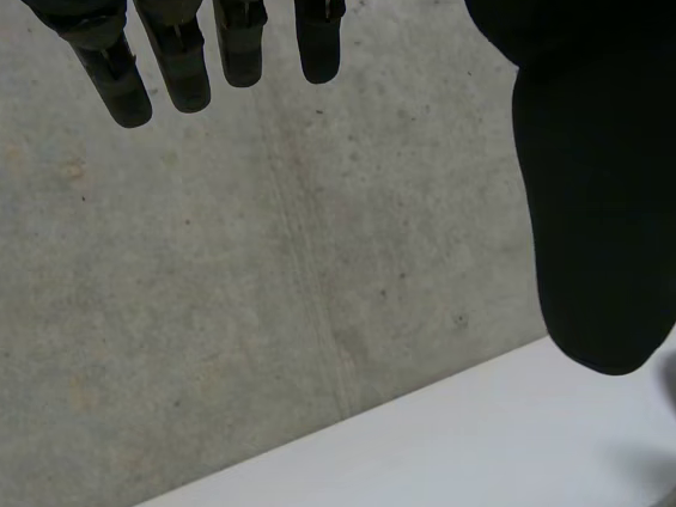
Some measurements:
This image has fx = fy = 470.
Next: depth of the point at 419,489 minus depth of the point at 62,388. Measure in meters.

About -0.075 m

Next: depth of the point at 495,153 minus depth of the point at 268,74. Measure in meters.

About 0.113 m

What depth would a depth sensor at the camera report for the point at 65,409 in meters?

About 0.544 m

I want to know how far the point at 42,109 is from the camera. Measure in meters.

About 0.549 m

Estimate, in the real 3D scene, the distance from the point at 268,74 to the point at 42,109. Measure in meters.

About 0.280 m

